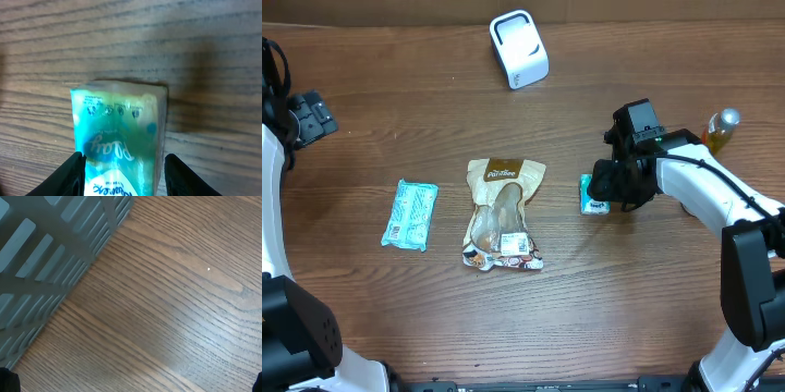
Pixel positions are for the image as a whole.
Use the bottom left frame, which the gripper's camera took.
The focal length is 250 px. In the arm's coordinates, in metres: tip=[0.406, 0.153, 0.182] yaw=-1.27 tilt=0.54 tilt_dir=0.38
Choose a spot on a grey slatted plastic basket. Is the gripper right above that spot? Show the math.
Grey slatted plastic basket: pixel (2, 248)
Going straight down, the gripper lands at: (140, 339)
Gap right in the image ≈ -0.059 m
Gap up in the image ≈ 0.055 m
Image right, in the arm's axes = (cos(yaw), sin(yaw)) = (cos(-1.27), sin(-1.27)) = (0.296, -0.955)
Image up, in the arm's axes = (-sin(yaw), cos(yaw)) = (0.955, 0.296)
Move = gap right × image right + gap up × image up = -0.059 × (0.296, -0.955) + 0.055 × (0.955, 0.296) = (0.035, 0.073) m
Target = tip + move = (0.406, 0.153) + (0.035, 0.073) = (0.441, 0.226) m
Distance to move = √(0.035² + 0.073²) = 0.081 m
Lined up (within 0.02 m)? 0.081 ≥ 0.02, so no
